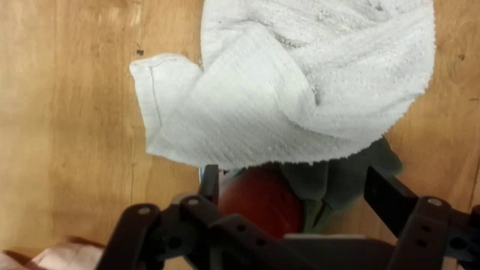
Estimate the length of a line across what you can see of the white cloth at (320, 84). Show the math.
Physical size ≈ 21.6 cm
Edge pixels: (135, 84), (427, 84)
Size in pixels = 427 - 135 = 292 px
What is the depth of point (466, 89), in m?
0.23
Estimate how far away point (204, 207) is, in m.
0.11
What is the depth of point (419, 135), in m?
0.23
